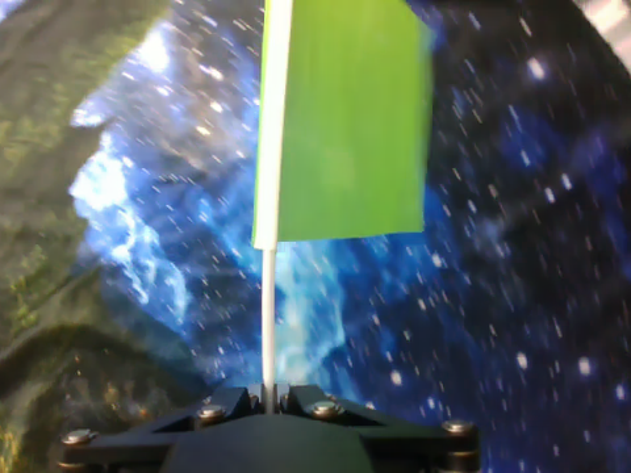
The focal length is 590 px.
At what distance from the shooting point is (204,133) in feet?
1.867

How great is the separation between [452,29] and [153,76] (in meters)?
0.284

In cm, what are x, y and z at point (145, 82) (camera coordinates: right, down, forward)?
(-16.6, -15.1, 57.0)

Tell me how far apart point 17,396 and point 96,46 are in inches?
14.44

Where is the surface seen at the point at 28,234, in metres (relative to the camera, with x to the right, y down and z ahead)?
(-0.294, -0.002, 0.593)

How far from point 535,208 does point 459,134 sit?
95 millimetres

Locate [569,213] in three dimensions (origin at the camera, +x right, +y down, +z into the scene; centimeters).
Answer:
(22.6, -2.1, 54.6)

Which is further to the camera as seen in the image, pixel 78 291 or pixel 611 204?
pixel 78 291

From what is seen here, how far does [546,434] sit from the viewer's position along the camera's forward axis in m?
0.563

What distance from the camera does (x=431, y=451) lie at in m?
0.123

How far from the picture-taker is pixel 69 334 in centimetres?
59.6

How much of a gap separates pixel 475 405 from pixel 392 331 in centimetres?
10.1

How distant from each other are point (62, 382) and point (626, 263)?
1.808 ft

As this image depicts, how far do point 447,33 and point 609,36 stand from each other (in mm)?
136

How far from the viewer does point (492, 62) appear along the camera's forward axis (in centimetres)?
54.2

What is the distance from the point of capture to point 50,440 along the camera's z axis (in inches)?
23.83

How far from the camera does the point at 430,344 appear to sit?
1.858 ft

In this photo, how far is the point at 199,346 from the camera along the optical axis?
58.5 centimetres

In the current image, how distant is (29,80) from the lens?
1.906 ft
